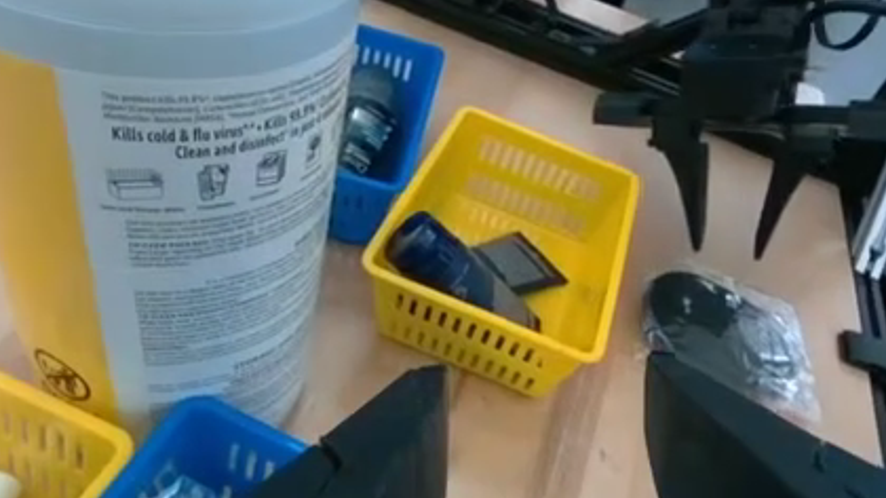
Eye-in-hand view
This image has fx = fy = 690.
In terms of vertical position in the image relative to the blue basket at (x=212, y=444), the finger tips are further up.
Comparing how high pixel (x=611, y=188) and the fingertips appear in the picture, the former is higher.
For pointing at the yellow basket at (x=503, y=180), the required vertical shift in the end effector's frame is down.
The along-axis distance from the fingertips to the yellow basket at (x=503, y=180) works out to 0.310 meters.
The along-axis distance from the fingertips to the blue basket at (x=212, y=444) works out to 0.103 meters.
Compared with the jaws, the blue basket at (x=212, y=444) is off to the left.
